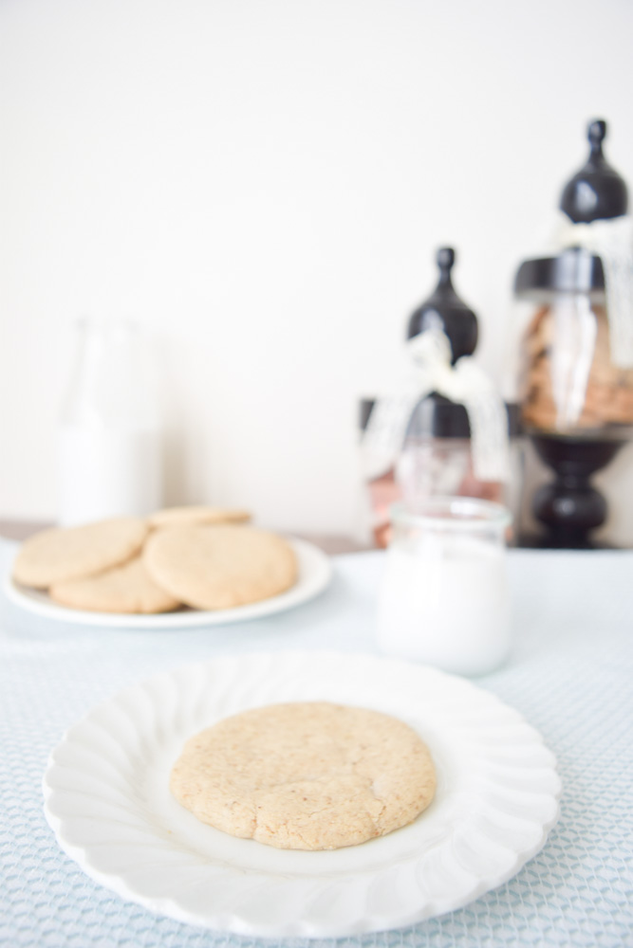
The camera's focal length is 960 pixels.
The length of the glass milk bottle at column 109, row 428 is about 14.1 centimeters.
The estimated depth of the blurred background jar at column 440, row 424 from the camera is 56.0 centimeters.
The longest side of the round cookie at column 305, row 775 is approximately 9.4 centimeters.
The direct distance between the round cookie at column 305, row 775 and the blurred background jar at column 440, row 424 works out to 26.6 centimeters.
Measured across, the glass milk bottle at column 109, row 428 comes to 7.1 centimeters.
